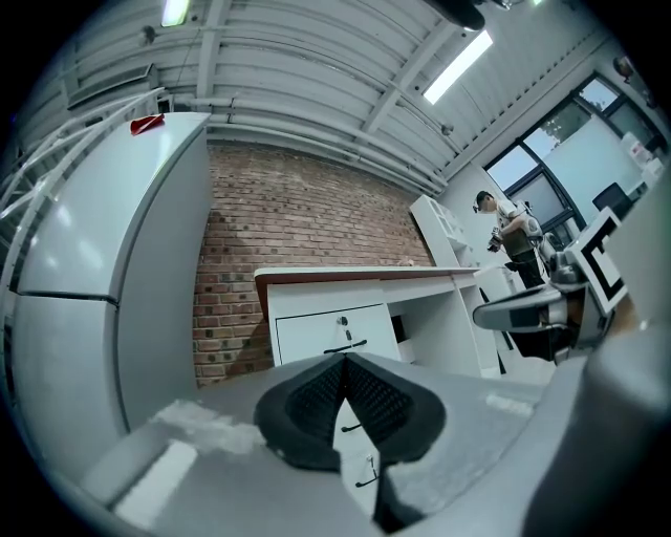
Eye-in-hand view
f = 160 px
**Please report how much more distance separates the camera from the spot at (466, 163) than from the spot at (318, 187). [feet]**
2.0

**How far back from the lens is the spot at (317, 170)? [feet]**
4.9

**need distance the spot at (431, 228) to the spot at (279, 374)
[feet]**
6.7

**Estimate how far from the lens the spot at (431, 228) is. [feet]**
5.5

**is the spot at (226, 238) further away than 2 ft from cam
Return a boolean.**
True

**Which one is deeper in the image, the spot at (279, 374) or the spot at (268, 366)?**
spot at (268, 366)

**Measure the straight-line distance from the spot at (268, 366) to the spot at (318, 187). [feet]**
4.8

